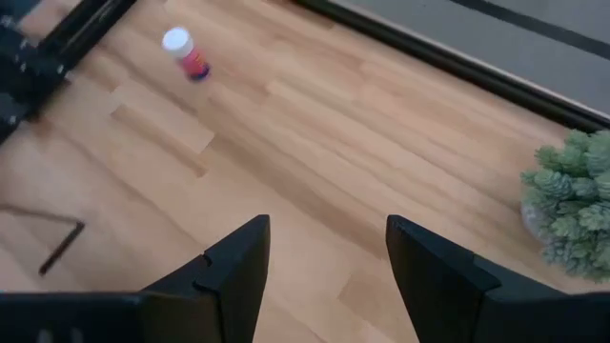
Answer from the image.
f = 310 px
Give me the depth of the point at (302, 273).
38.2 cm
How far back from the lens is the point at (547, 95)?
39.5 cm
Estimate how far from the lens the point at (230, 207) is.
42.2 cm
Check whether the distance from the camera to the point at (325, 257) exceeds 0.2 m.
Yes
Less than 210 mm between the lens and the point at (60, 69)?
No
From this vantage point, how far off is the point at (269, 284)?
38.4 cm
